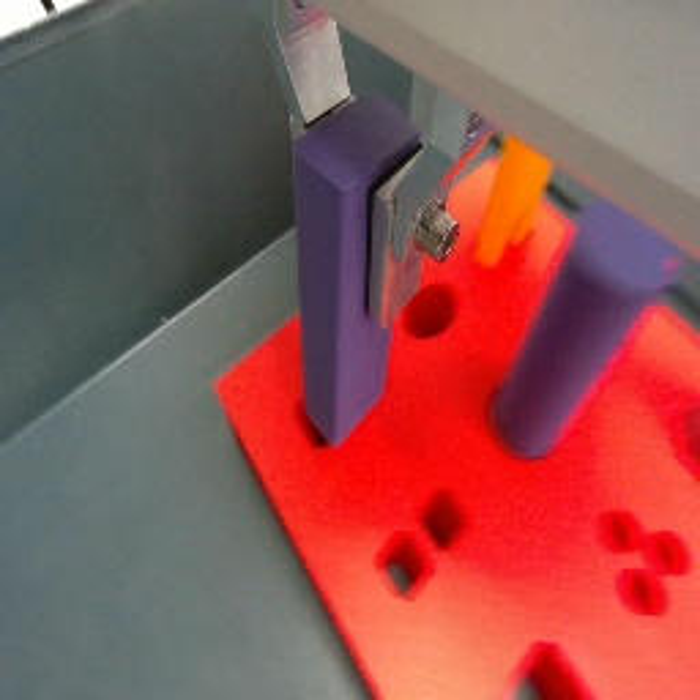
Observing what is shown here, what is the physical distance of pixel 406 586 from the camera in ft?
0.754

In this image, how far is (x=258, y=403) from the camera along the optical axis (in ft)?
0.756

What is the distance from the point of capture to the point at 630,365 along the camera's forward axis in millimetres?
237

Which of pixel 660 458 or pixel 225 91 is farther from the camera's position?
pixel 225 91

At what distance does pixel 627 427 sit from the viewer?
0.221 metres

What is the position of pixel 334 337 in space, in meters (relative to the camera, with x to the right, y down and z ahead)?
(-0.003, -0.003, 0.161)

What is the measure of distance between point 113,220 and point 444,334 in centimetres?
21.3

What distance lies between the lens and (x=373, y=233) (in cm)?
13.3

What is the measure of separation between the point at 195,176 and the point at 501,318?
0.212 m

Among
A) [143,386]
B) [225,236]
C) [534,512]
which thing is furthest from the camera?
[225,236]

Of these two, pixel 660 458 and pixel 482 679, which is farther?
pixel 660 458

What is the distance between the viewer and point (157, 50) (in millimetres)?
248

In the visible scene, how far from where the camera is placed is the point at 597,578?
191 millimetres

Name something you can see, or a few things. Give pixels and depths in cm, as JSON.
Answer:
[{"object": "orange peg", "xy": [512, 198], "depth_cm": 23.3}]

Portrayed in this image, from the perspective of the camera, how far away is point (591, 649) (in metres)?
0.179

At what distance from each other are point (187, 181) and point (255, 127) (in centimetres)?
5.6

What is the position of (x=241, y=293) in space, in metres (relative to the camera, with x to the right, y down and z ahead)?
(-0.076, -0.032, 0.324)

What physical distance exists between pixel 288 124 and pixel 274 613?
248mm
